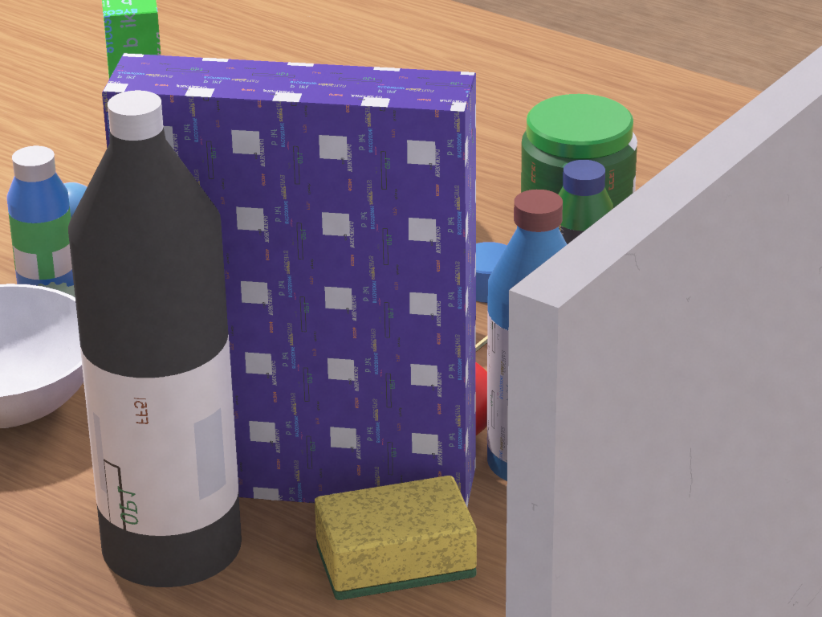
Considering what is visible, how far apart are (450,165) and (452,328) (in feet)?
0.372

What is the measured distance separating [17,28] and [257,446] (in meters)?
0.748

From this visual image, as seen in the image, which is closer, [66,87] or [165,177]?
[165,177]

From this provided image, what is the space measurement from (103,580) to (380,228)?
28.1 centimetres

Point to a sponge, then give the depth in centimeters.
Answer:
(395, 537), 144.1 centimeters

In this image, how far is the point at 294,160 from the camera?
1400 mm

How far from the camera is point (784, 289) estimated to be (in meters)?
0.962

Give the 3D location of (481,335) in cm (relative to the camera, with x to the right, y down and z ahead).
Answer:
(5.0, 1.9, 169.9)

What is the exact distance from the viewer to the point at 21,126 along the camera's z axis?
197.6cm

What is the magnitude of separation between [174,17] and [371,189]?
0.793 m

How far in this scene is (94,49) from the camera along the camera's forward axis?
2095 mm

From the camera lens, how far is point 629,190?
1.769 m

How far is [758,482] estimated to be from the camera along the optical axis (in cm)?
100.4

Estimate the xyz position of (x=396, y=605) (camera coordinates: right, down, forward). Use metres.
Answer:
(-0.009, 0.180, 1.448)

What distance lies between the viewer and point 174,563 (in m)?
1.456

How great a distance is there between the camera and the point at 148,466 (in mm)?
1416

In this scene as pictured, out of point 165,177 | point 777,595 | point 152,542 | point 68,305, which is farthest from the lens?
point 68,305

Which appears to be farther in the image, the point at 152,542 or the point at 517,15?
the point at 517,15
